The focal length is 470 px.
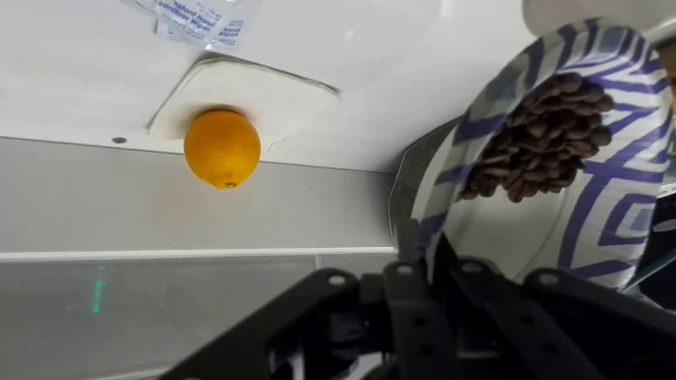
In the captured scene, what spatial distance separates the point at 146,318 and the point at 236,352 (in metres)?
0.350

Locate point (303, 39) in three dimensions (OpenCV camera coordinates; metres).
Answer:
(-0.025, -0.106, 0.331)

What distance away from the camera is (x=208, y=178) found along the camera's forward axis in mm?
390

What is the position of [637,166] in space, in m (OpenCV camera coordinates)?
(0.111, -0.009, 0.176)

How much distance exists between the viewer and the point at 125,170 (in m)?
0.425

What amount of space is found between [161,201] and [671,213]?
66.4cm

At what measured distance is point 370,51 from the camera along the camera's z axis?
14.05 inches

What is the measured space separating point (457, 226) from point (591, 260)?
0.189ft

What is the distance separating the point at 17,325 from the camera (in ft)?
1.155

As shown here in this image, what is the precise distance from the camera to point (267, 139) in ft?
1.509

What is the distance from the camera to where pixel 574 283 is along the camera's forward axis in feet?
0.393

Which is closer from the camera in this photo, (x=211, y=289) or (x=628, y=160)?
(x=628, y=160)

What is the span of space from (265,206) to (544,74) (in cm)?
39.0

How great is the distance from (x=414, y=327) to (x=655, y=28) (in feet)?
0.535

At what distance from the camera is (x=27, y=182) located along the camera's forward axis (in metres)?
0.378

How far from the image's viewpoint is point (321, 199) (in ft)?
1.760

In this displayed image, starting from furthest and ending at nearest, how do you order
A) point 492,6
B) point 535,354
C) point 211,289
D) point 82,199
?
point 211,289
point 82,199
point 492,6
point 535,354

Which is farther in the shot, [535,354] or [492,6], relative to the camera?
[492,6]

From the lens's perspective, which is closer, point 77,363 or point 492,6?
point 492,6

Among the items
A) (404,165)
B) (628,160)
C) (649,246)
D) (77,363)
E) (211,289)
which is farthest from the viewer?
(649,246)

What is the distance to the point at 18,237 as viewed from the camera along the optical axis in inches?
14.23

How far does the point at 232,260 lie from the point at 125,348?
0.401 ft

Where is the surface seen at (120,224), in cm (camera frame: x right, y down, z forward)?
(-18.9, 3.0, 40.6)
